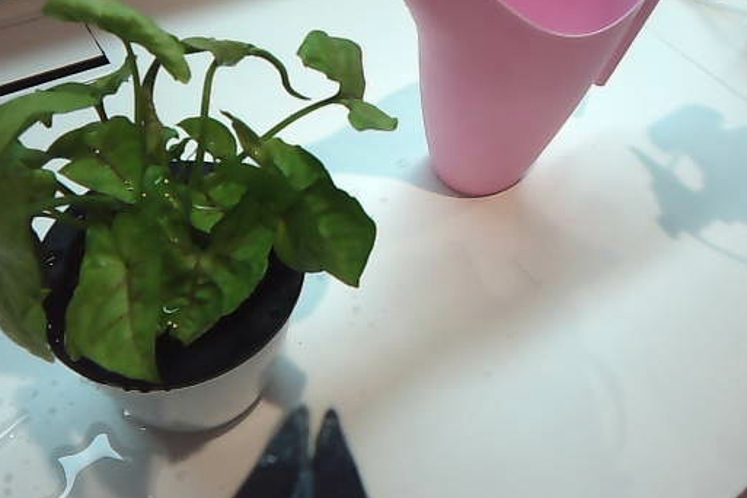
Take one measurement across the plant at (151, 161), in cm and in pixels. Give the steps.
True size ≈ 12.7 cm
Endpoints: (119, 371), (171, 36)
Size in the image = √((171 − 119)² + (371 − 36)²) = 339 px
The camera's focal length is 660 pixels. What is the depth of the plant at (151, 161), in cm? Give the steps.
Distance = focal length × true size / size in the image = 660 × 12.7 / 339 = 24.7 cm
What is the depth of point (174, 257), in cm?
25.6
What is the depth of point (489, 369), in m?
0.46
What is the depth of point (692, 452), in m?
0.43
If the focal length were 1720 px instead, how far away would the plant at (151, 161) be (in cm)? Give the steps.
Distance = focal length × true size / size in the image = 1720 × 12.7 / 339 = 64.4 cm
